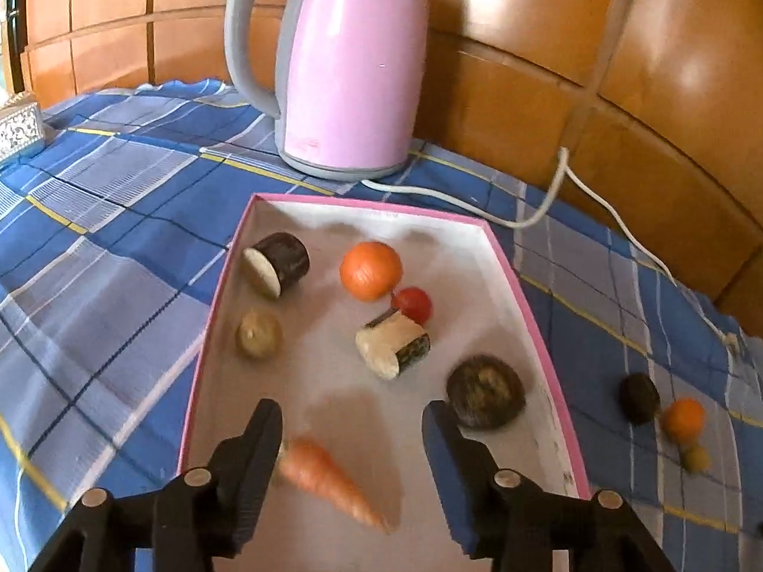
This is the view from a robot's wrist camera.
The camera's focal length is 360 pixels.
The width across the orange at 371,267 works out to 3.8cm.
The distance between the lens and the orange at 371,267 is 21.6cm.
